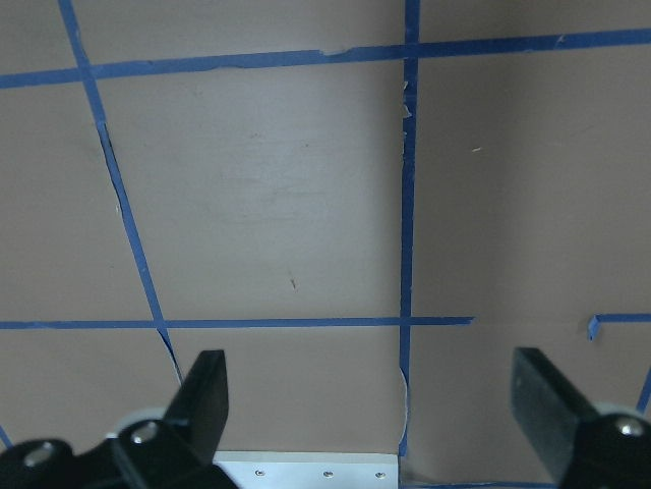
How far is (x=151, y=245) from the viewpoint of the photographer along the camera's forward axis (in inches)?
16.61

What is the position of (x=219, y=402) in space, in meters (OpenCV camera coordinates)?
(-0.033, 0.045, 0.135)

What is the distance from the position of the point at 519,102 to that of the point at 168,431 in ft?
1.076

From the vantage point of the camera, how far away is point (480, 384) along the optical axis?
1.573ft

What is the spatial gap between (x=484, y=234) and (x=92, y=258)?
1.145ft

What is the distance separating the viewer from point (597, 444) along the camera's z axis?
0.307 feet

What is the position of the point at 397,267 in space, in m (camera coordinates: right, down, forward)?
(0.056, 0.021, 0.418)

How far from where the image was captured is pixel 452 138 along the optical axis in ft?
1.178

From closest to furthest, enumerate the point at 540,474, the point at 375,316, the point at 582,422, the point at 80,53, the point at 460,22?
the point at 582,422 → the point at 460,22 → the point at 80,53 → the point at 375,316 → the point at 540,474

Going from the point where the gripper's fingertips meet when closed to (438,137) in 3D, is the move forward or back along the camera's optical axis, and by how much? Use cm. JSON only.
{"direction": "forward", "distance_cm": 20.0}

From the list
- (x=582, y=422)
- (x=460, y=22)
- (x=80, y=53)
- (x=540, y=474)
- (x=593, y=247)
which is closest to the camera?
(x=582, y=422)

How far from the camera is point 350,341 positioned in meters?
0.463

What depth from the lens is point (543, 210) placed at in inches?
15.07

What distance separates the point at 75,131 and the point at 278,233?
17.8cm

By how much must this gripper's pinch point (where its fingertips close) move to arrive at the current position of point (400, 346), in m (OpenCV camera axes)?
(0.053, 0.062, 0.303)

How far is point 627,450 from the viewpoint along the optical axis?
0.091m

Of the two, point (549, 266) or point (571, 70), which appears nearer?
point (571, 70)

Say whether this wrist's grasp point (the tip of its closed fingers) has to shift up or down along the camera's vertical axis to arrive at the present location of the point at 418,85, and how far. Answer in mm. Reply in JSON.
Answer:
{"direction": "up", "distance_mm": 152}

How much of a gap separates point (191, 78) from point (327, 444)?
1.342ft

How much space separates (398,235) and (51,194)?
11.68 inches

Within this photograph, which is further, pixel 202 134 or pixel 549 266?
pixel 549 266

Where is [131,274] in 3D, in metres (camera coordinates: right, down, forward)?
(-0.187, 0.029, 0.440)

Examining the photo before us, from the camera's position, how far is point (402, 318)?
0.445 m

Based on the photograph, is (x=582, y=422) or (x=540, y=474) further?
(x=540, y=474)

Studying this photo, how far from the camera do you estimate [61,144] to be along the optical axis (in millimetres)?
381

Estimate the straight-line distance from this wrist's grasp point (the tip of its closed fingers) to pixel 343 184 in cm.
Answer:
23.9

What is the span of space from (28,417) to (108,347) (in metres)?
0.168
